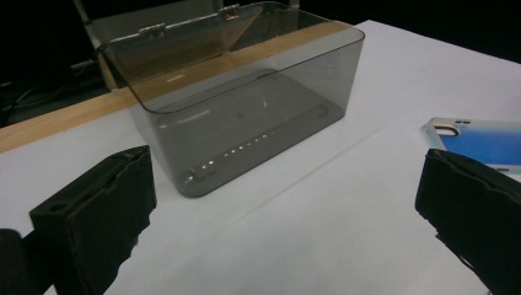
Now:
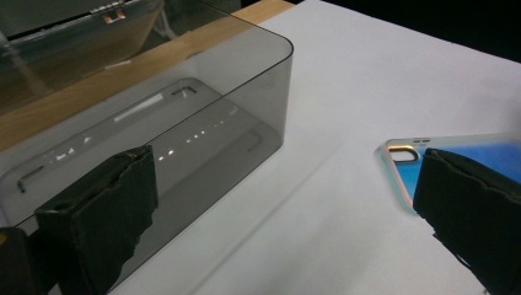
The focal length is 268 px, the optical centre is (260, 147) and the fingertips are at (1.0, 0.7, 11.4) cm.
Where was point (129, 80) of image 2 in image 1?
[218, 70]
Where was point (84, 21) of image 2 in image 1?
[213, 16]
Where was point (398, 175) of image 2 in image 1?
[441, 144]
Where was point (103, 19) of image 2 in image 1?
[225, 16]
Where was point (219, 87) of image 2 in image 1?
[295, 76]
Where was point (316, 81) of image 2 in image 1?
[372, 79]
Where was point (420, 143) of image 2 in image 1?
[461, 124]
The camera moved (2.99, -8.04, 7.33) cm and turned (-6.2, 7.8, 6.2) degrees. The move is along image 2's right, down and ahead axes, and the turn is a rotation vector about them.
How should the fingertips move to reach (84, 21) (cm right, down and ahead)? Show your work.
Match in image 1: (213, 16)
Lens distortion: small
Corrected for the turn = (213, 16) rotated by (6.2, -7.8, -6.2) degrees = (153, -20)
Disparity in x = 153 - 84 = 69 px
Pixels from centre = 153 - 260 = -107 px
Depth = (focal length · move right - pixels from centre · move ahead) / disparity = (268 · 2.99 - (-107) · 7.33) / 69 = (801.32 - (-784.31)) / 69 = 1585.63 / 69 = 23.0 cm
Right of the camera ≈ -15.4 cm
Down from the camera ≈ -10.9 cm
Offset = (right, down, depth) - fingertips = (-15.4, -10.9, 23.0) - (1.0, 0.7, 11.4) = (-16.4, -11.6, 11.6) cm
Would the fingertips close on that exact spot? no
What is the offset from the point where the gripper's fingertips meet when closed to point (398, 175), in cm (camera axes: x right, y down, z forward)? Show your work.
Match in image 1: (441, 144)
Lens distortion: small
Corrected for the turn = (441, 144) rotated by (6.2, -7.8, -6.2) degrees = (391, 100)
Disparity in y = 100 - 175 = -75 px
Pixels from centre = 100 - 147 = -47 px
Depth = (focal length · move down - pixels from centre · move ahead) / disparity = (268 · (-8.04) - (-47) · 7.33) / (-75) = (-2154.72 - (-344.51)) / (-75) = -1810.21 / (-75) = 24.1 cm
Right of the camera = (x - centre x) · depth / focal length = (398 - 260) · 24.1 / 268 = 12.4 cm
Down from the camera = (y - centre y) · depth / focal length = (175 - 147) · 24.1 / 268 = 2.5 cm
Offset = (right, down, depth) - fingertips = (12.4, 2.5, 24.1) - (1.0, 0.7, 11.4) = (11.4, 1.8, 12.7) cm
Would the fingertips close on that exact spot? no
